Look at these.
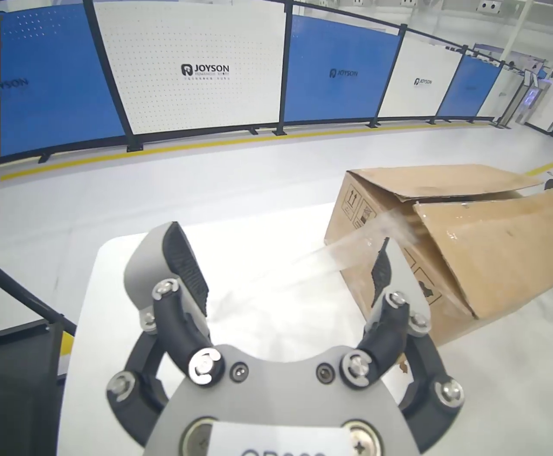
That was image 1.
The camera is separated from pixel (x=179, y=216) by one hundred thirty-two centimetres.
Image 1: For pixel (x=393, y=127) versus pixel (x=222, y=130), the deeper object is pixel (x=393, y=127).
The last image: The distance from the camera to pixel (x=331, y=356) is six centimetres.
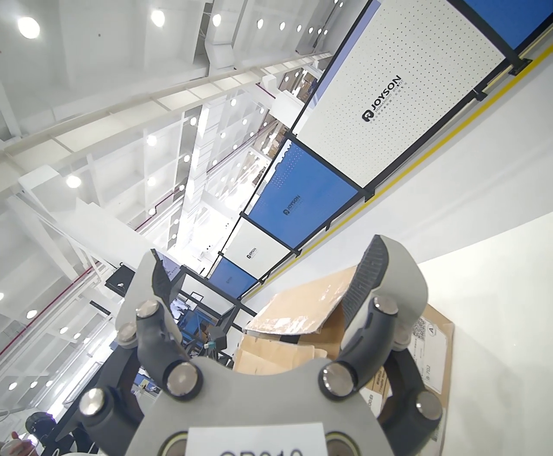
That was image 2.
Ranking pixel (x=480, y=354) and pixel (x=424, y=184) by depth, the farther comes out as pixel (x=424, y=184).
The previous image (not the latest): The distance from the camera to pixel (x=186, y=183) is one hundred fifty-eight centimetres.
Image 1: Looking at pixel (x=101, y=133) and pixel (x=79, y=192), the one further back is pixel (x=101, y=133).
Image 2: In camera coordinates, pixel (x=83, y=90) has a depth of three hundred ninety-four centimetres.
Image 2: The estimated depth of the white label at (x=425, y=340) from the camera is twenty-four centimetres.
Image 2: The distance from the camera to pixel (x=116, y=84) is four hundred thirty-five centimetres.
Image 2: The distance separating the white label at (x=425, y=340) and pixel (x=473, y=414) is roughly eight centimetres.
